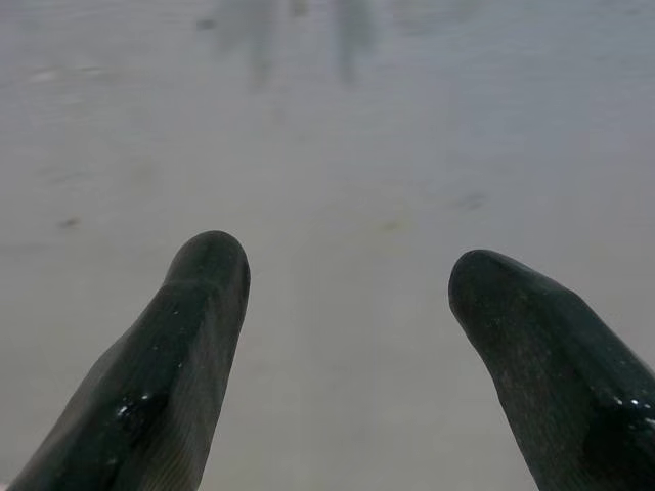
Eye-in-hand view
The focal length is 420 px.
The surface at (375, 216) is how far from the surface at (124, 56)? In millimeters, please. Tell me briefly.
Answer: About 268 mm.
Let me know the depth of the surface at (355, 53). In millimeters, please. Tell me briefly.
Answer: Maybe 349 mm.
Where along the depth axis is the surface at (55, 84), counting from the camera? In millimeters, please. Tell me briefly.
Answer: Maybe 367 mm.
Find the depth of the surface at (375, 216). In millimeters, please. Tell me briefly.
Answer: 419 mm from the camera.
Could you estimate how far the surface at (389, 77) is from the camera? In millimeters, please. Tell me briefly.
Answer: Somewhere near 357 mm.
